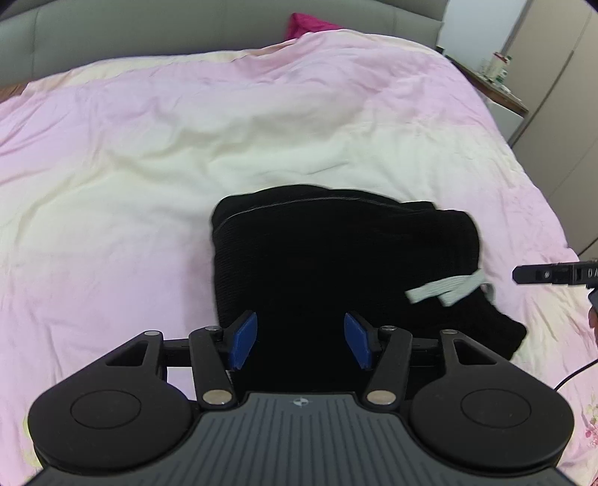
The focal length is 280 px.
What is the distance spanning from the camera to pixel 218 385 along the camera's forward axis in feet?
0.206

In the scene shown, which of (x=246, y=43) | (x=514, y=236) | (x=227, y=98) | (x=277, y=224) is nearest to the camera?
(x=277, y=224)

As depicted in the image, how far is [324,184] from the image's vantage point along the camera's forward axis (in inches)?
13.98

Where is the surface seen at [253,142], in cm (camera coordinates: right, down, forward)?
(-6.7, -14.3, 35.3)

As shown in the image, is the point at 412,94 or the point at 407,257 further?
the point at 412,94

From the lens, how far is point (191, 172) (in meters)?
0.305

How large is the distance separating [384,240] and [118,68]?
70.7 cm

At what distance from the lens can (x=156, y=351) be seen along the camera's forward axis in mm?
76

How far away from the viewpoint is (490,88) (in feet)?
2.921

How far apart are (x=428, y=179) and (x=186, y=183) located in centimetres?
39.1

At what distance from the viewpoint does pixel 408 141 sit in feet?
1.568

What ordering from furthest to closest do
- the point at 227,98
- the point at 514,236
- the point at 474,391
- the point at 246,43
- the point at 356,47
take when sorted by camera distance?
the point at 246,43
the point at 356,47
the point at 514,236
the point at 227,98
the point at 474,391

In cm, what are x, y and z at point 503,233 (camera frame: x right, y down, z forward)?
(38.0, -2.2, 41.1)

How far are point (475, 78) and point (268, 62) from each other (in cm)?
109.1

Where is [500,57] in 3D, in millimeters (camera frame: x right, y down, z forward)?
(961, -910, 809)

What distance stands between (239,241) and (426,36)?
119.2cm

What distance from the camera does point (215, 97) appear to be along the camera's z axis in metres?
0.339

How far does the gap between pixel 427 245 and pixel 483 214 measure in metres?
0.280

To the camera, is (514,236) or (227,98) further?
(514,236)

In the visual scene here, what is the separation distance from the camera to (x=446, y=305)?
0.229 metres

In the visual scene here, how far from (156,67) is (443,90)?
2.450 feet

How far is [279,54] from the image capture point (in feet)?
1.678

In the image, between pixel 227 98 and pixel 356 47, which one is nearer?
pixel 227 98
